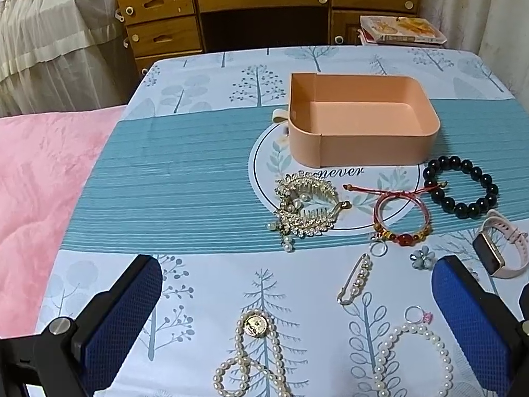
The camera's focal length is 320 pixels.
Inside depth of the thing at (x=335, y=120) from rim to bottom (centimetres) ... 4.5
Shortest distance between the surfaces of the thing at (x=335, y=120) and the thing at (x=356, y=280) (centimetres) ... 11.1
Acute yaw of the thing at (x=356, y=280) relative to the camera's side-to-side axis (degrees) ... 55
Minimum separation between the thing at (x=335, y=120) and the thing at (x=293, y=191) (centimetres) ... 1.1
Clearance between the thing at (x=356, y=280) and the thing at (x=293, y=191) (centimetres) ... 4.5
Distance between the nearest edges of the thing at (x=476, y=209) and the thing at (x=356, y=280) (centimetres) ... 10.1
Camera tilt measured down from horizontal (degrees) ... 51
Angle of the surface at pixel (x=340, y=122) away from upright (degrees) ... 89
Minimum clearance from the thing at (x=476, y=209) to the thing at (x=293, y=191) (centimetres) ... 9.0
